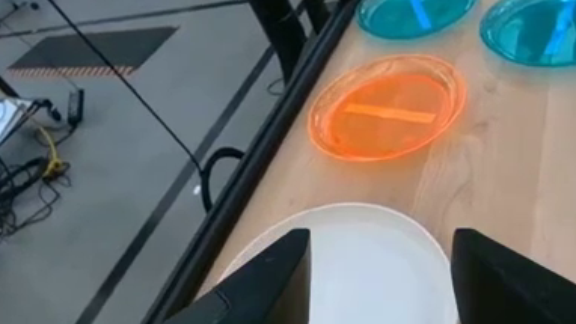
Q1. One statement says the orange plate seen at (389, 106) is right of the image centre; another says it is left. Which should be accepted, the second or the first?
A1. The first.

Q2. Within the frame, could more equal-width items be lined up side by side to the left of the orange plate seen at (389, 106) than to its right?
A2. Yes.

